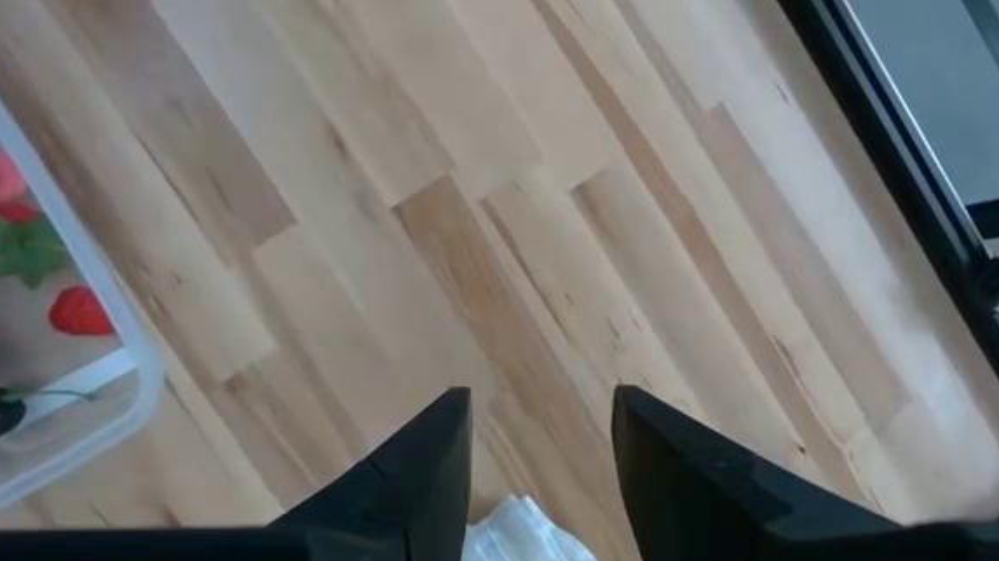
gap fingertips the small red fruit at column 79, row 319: 0.258 m
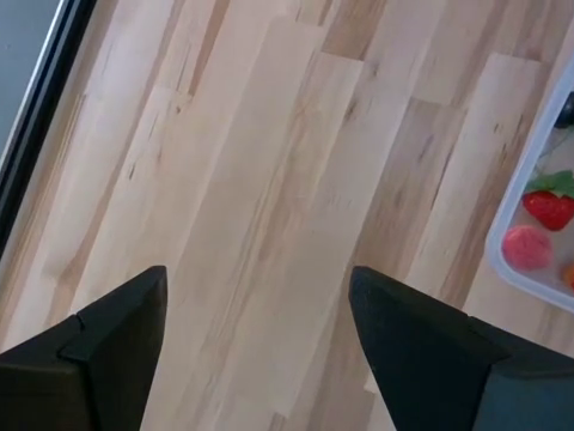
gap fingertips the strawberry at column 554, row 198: 0.248 m
